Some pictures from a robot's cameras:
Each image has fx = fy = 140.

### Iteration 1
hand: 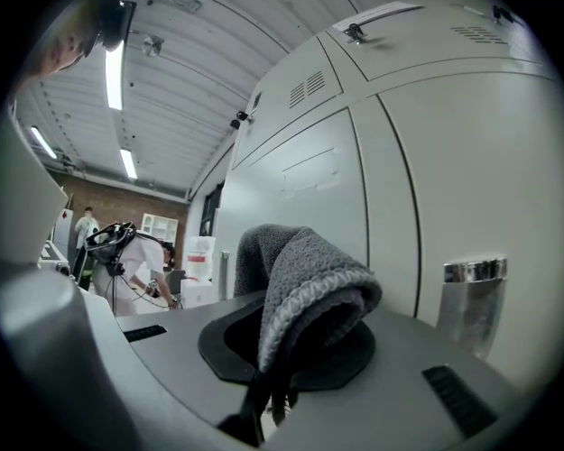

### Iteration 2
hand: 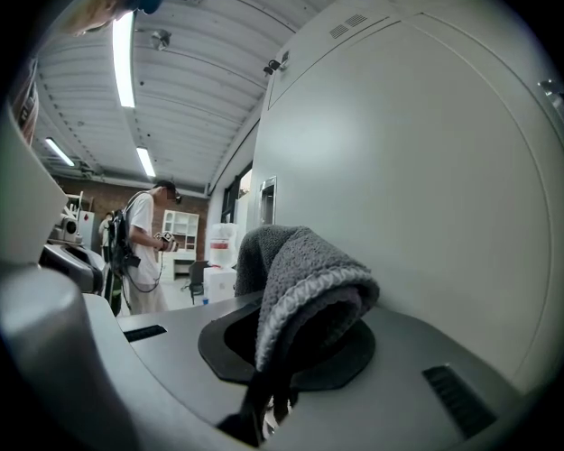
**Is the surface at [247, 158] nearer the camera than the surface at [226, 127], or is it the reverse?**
surface at [226, 127]

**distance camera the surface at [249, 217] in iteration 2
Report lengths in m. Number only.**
0.213

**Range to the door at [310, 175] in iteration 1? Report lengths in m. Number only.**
0.121

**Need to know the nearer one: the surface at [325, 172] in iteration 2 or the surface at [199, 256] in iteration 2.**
surface at [325, 172] in iteration 2

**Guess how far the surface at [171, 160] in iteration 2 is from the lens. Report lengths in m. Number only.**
2.499

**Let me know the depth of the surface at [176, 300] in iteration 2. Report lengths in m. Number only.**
1.972

